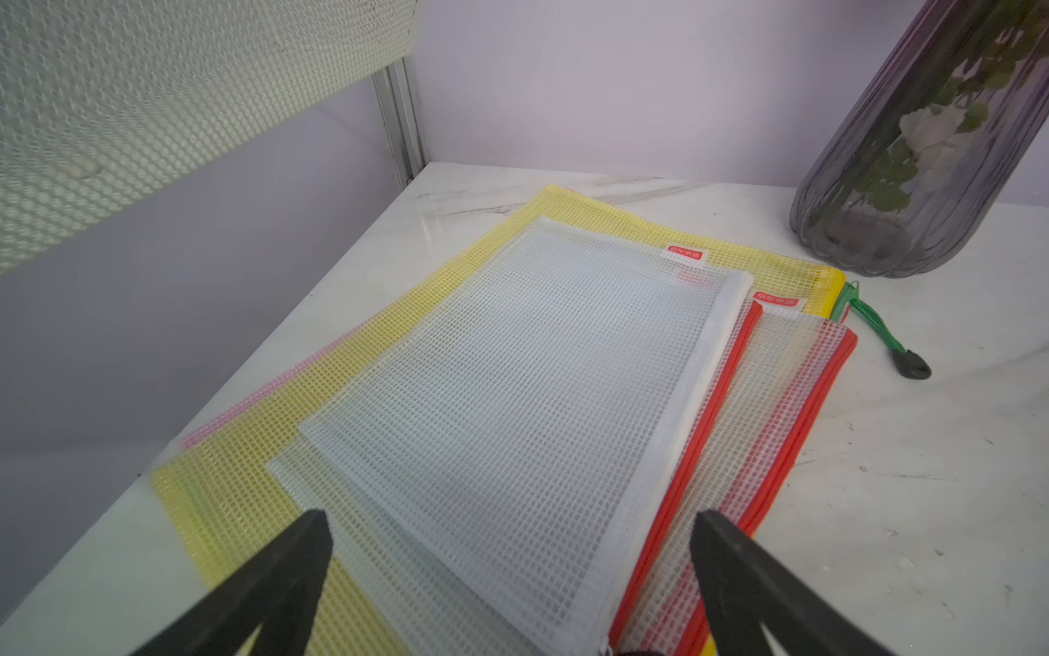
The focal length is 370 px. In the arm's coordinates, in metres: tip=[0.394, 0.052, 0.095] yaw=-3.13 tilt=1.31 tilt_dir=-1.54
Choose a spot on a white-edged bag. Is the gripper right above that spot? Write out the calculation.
White-edged bag: pixel (511, 397)
Going straight down, the gripper lands at: (532, 609)
Error right in the picture ≈ -0.009 m
Error up in the picture ≈ 0.094 m
Picture right, in the arm's axes = (cos(yaw), sin(yaw)) = (cos(-3.13), sin(-3.13)) = (-1.000, -0.012)
Picture up, in the arm's axes = (-sin(yaw), cos(yaw)) = (0.012, -1.000)
Move = error right × picture right + error up × picture up = -0.009 × (-1.000, -0.012) + 0.094 × (0.012, -1.000) = (0.010, -0.094) m
New position = tip + move = (0.394, 0.052) + (0.010, -0.094) = (0.404, -0.042) m
Distance to move = √(0.010² + (-0.094)²) = 0.095 m
Lined up (within 0.02 m)? 0.095 ≥ 0.02, so no
